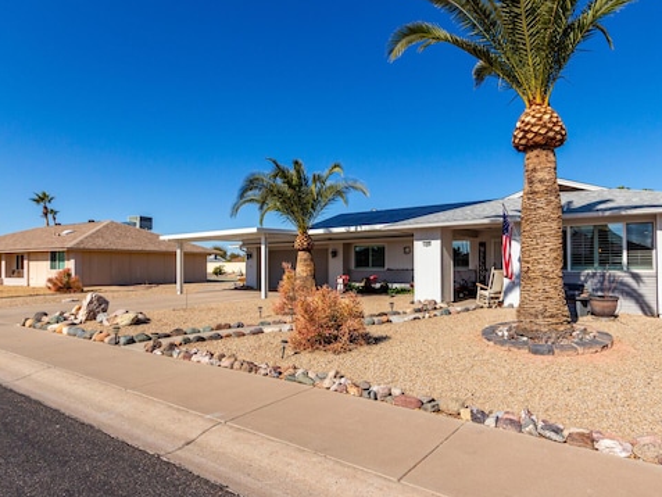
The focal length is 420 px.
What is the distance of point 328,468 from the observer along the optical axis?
354 cm

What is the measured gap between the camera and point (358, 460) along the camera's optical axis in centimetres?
360

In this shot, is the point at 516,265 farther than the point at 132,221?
No

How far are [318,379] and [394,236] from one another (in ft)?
45.6

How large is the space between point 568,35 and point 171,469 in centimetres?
908

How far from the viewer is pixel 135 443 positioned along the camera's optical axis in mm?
4498

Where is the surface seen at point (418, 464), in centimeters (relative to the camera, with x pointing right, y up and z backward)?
(75, -185, -346)

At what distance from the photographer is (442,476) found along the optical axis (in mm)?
3233

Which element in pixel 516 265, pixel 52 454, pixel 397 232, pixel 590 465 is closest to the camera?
pixel 590 465

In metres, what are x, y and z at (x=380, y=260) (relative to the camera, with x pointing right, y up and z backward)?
(2.59, -0.63, -21.08)

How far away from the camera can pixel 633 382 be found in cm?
516

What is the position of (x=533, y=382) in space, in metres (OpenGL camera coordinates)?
(2.78, -1.84, -5.41)

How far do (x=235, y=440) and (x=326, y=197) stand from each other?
13333 millimetres

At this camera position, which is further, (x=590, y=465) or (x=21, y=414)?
(x=21, y=414)

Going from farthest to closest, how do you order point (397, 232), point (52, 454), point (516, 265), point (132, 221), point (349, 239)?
point (132, 221), point (349, 239), point (397, 232), point (516, 265), point (52, 454)

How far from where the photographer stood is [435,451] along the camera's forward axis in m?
3.67

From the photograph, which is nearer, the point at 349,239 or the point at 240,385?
the point at 240,385

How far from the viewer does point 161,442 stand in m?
4.46

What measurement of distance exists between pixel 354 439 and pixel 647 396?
3.69 meters

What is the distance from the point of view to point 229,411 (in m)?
5.00

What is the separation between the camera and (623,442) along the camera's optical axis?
3528 mm

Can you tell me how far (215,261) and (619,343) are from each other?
247ft

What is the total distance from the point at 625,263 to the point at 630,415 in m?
8.01
